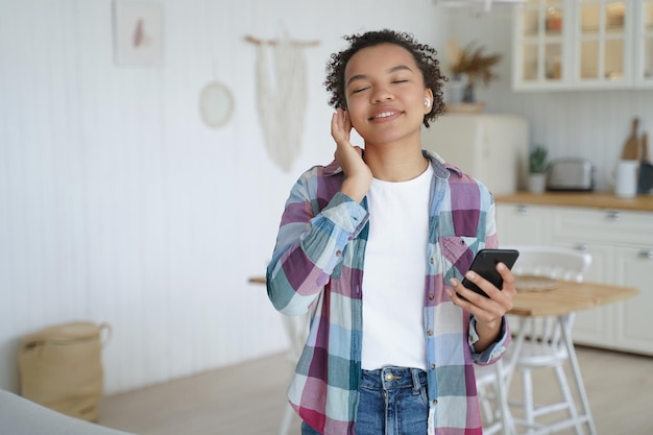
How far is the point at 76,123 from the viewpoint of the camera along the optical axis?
4.12m

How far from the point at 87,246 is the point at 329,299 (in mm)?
2936

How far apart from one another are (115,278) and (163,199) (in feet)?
1.59

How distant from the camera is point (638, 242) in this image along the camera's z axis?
4.88 m

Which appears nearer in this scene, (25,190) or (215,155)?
(25,190)

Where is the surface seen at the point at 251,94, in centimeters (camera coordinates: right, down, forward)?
(-42, -69, 492)

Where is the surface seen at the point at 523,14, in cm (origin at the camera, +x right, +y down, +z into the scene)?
(126, -130, 557)

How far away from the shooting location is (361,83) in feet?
4.87

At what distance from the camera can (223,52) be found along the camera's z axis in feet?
15.6

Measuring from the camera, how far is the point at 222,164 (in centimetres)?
481

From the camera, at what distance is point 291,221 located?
1.48 metres

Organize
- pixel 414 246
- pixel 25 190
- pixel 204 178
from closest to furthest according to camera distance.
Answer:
pixel 414 246 < pixel 25 190 < pixel 204 178

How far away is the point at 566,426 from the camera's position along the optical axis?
337 cm

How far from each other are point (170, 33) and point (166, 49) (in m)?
0.09

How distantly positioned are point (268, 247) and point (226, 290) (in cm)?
38

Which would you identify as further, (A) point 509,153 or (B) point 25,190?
(A) point 509,153

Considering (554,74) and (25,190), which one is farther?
(554,74)

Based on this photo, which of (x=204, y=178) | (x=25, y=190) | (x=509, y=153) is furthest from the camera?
(x=509, y=153)

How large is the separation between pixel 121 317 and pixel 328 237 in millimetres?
3176

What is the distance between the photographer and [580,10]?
17.4ft

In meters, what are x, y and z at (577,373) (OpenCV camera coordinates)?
(0.97, 0.60, 3.37)

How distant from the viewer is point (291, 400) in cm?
154

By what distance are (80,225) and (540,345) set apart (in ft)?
7.20
